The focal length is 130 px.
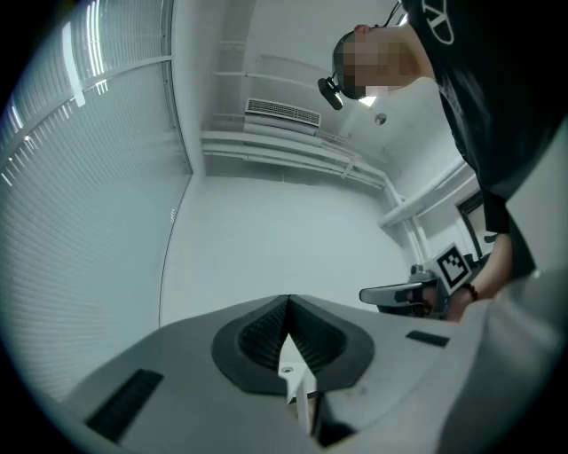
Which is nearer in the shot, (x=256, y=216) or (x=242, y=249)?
(x=242, y=249)

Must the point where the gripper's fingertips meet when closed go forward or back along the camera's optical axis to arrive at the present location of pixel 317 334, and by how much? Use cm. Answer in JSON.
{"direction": "back", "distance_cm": 4.2}

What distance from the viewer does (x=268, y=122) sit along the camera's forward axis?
1341mm

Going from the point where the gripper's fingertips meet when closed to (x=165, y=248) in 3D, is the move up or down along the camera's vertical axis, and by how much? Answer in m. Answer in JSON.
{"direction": "down", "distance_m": 0.124}

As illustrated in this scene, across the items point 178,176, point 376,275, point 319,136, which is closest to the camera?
point 178,176

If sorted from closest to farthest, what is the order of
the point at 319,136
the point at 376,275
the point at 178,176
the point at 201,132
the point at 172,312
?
the point at 172,312 → the point at 178,176 → the point at 201,132 → the point at 376,275 → the point at 319,136

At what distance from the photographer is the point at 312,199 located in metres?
1.883

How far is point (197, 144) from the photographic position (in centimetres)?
122.3

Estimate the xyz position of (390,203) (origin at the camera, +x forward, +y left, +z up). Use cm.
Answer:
(199.2, -189.9, 40.9)

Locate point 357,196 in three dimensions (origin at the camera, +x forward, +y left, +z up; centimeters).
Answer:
(222.5, -132.8, 54.7)

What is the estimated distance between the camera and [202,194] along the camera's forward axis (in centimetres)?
150.1

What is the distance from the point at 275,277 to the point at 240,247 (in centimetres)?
47.0

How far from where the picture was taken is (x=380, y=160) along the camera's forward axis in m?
2.058

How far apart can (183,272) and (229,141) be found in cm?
158.0

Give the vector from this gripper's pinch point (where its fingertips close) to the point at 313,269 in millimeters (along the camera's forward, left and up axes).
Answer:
(1289, -315, -412)

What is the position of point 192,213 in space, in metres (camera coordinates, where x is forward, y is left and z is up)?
(1.325, 1.029, 0.148)

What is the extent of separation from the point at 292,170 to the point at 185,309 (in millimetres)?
2276

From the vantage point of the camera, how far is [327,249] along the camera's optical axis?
5.096ft

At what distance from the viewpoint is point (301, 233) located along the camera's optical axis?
157.3 cm

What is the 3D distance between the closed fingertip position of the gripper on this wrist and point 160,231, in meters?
1.157

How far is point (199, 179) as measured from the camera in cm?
144.3

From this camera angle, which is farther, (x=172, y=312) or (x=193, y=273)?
(x=193, y=273)

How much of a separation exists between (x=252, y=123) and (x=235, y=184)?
0.798m

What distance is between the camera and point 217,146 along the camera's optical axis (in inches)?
54.75

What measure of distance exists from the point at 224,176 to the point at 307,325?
2.006 m

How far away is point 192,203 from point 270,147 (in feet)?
3.799

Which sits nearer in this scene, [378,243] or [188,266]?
[188,266]
